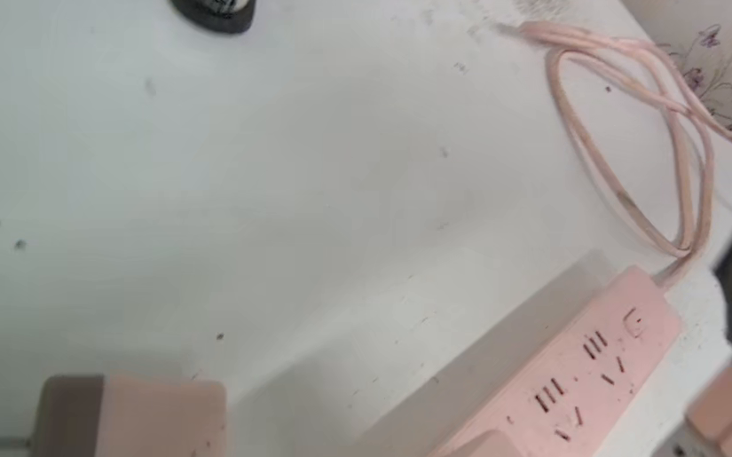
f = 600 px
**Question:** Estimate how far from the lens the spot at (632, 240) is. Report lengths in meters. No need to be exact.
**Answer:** Estimated at 0.37 m.

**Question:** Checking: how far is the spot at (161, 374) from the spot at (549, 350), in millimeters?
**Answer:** 147 mm or so.

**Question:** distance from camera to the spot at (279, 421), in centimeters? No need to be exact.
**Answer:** Estimated at 22 cm.

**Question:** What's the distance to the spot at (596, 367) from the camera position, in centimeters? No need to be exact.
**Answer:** Close to 26 cm.

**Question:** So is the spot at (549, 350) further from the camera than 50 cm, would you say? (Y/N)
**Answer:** N.

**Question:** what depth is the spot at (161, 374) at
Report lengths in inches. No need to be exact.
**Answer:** About 9 in.

